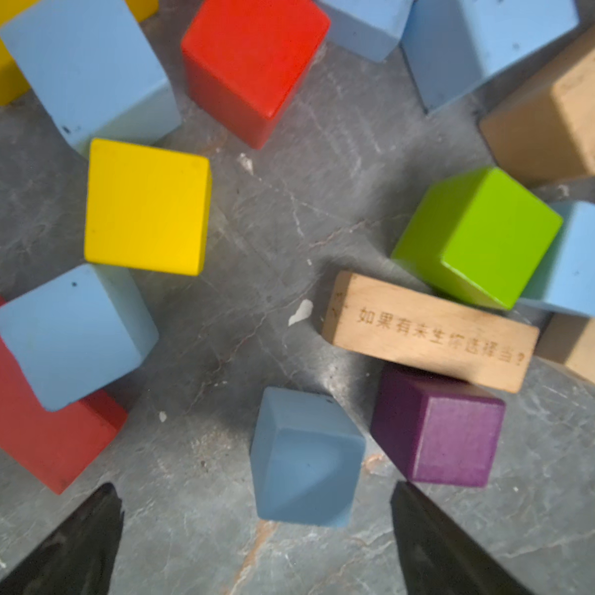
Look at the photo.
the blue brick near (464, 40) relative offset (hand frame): 0.06 metres right / 0.11 metres up / 0.05 metres forward
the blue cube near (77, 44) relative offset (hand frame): 0.04 metres left / 0.10 metres up / 0.04 metres forward
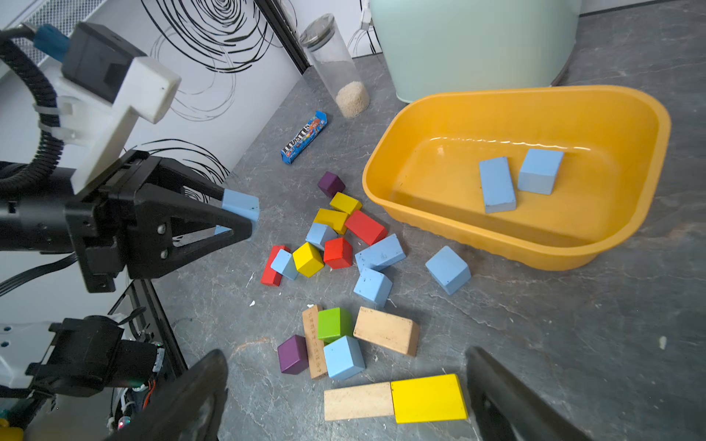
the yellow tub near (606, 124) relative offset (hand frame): 0.24 metres right / 0.06 metres up / 0.18 metres forward
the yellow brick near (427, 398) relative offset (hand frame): 0.07 metres right / 0.14 metres down / 0.07 metres forward
